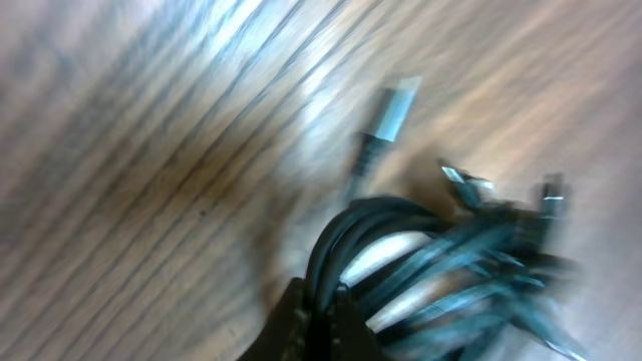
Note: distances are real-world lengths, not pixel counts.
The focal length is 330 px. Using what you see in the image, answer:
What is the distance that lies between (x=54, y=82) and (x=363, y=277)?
13.0 centimetres

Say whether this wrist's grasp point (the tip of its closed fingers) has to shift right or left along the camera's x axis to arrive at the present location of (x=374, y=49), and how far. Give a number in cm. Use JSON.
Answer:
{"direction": "right", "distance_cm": 2.1}

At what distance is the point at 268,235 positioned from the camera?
0.13m

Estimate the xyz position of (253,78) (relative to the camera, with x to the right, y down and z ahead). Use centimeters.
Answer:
(-2.4, -3.6, 11.6)

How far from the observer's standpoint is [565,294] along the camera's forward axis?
183 millimetres

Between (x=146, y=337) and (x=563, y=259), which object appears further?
(x=563, y=259)

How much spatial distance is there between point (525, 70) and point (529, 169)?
0.153ft

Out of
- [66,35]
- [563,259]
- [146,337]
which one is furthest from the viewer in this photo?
[563,259]

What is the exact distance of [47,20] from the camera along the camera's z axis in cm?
9.8

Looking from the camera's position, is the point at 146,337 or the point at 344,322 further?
the point at 146,337

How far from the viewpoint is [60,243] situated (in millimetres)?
112

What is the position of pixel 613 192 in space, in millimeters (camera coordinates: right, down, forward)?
(158, 6, 175)

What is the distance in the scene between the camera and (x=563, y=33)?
145 mm

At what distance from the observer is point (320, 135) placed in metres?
0.13

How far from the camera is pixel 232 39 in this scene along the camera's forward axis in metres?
0.11

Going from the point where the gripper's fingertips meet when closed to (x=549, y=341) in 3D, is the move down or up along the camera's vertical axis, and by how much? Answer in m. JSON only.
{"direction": "down", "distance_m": 0.059}

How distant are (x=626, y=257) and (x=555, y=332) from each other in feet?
0.20

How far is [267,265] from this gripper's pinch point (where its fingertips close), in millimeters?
43

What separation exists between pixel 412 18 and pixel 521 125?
7.2 centimetres

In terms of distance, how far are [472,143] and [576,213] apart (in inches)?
3.13

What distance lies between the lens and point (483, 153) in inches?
5.83

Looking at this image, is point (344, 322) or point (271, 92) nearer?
point (344, 322)

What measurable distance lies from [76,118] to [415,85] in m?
0.12

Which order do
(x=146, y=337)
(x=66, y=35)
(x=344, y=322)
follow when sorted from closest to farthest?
(x=344, y=322) < (x=66, y=35) < (x=146, y=337)

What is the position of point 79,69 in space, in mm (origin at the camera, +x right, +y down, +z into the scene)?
(-77, -35, 102)

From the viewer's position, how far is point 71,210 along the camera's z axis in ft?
0.36

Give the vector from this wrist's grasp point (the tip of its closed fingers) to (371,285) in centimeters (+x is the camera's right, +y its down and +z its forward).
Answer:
(2.2, 1.0, 4.0)
